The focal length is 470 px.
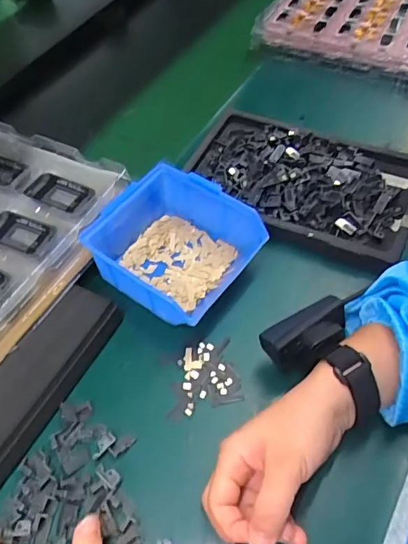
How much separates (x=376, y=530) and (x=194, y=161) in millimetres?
405

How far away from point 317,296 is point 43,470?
291 mm

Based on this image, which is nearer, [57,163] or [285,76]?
[57,163]

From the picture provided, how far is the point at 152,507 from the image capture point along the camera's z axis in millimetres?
353

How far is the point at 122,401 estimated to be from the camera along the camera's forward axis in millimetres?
402

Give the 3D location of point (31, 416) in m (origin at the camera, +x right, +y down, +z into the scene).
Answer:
(-0.142, 0.119, 0.391)

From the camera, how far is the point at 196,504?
354 mm

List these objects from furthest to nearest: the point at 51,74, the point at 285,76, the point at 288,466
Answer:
the point at 51,74 > the point at 285,76 > the point at 288,466

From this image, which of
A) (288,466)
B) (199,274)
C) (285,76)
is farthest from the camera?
(285,76)

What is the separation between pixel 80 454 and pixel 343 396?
21.0cm

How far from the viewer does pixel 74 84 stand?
2.676 ft

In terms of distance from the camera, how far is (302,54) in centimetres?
65.4

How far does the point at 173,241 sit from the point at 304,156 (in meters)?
0.17

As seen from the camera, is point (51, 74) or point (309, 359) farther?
point (51, 74)

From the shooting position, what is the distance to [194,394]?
40.5cm

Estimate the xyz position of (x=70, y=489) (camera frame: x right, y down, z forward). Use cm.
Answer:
(-10.2, 16.6, 36.1)

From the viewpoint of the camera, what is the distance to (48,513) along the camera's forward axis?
353 mm

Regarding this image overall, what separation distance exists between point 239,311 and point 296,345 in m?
0.10

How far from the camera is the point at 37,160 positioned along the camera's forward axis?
0.51 meters

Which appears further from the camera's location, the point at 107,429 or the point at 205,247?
the point at 205,247

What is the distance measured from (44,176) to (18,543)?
0.33m

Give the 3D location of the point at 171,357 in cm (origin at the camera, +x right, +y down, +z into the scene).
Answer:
(-2.9, 7.7, 42.6)

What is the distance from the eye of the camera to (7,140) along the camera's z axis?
0.53m
